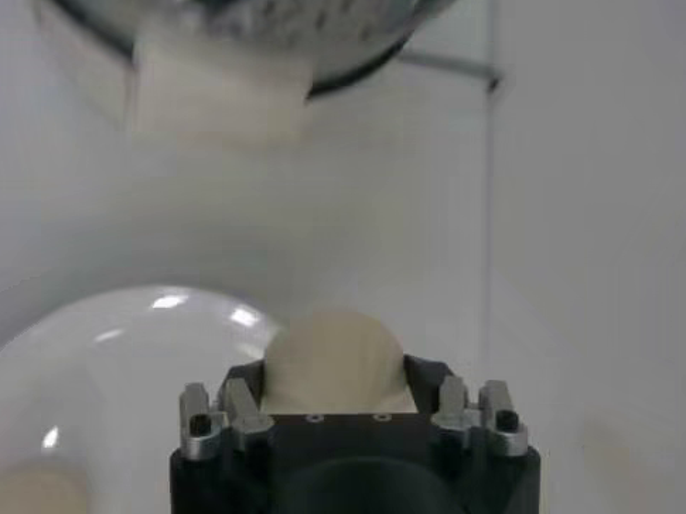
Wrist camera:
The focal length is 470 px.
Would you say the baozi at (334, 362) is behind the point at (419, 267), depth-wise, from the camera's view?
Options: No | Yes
No
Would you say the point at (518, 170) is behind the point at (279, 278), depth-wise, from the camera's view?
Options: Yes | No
Yes
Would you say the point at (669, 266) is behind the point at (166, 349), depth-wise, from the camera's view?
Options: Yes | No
Yes
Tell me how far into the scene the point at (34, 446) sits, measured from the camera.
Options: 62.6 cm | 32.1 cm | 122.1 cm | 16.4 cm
32.1 cm
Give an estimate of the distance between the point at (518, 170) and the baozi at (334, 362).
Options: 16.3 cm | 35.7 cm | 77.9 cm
35.7 cm
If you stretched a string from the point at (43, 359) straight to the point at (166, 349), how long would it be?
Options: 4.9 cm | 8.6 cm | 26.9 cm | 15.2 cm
8.6 cm
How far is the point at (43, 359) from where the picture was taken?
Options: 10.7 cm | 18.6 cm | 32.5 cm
32.5 cm
